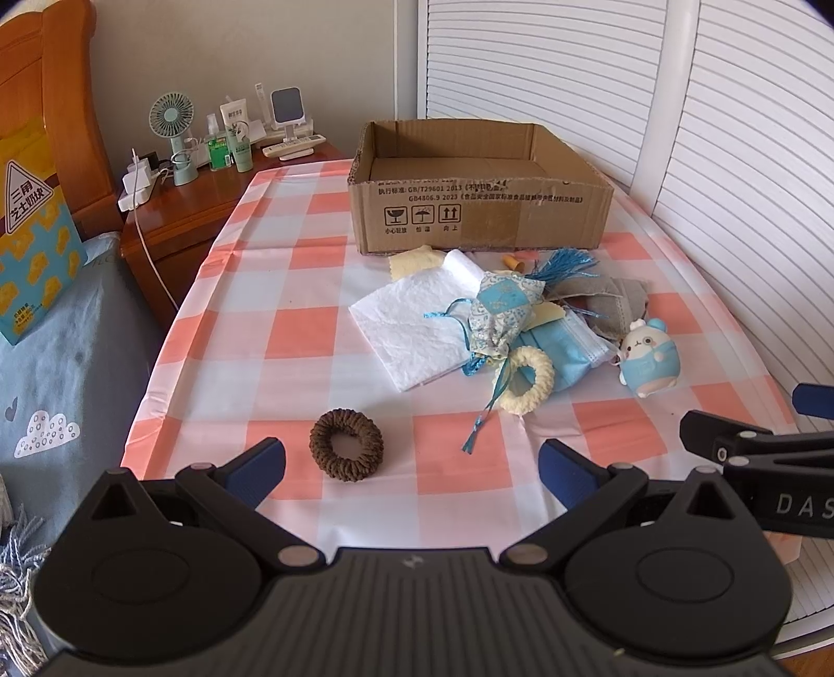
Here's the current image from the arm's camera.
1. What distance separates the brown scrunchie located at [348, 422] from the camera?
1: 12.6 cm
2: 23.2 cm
2
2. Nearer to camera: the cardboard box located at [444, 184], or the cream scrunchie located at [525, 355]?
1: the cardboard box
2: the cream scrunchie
2
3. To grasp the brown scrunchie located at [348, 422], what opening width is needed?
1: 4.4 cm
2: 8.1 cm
1
